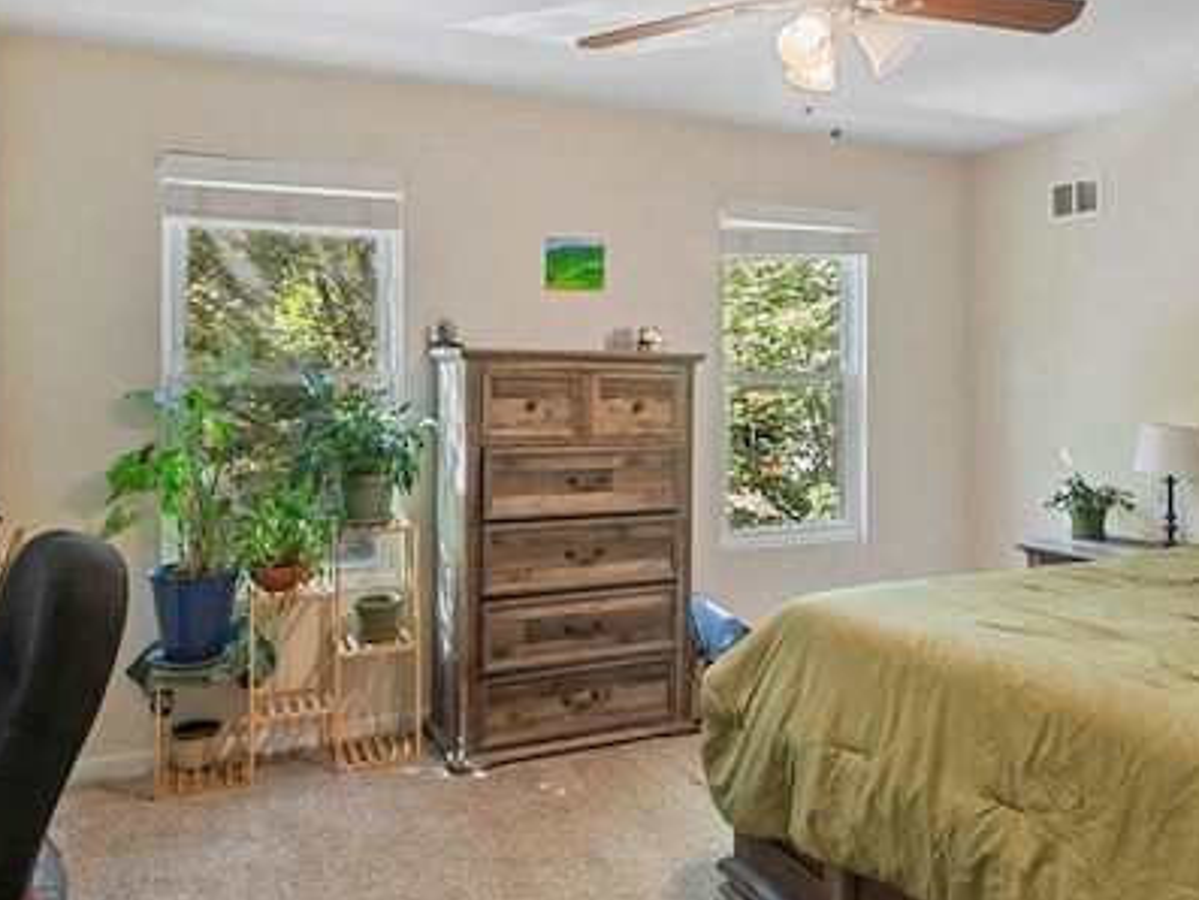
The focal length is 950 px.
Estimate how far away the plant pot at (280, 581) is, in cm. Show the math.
Endpoints: (250, 578), (313, 575)
Real size ~ 20.7 cm
Size in pixels = sqrt((313 - 250)**2 + (578 - 575)**2) = 63 px
Distance from the camera = focal length * real size / size in pixels = 950 * 20.7 / 63 = 312.1 cm
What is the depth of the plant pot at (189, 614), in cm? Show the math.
Endpoints: (175, 565), (175, 663)
Real size ~ 30.8 cm
Size in pixels = 663 - 565 = 98 px
Distance from the camera = focal length * real size / size in pixels = 950 * 30.8 / 98 = 298.6 cm
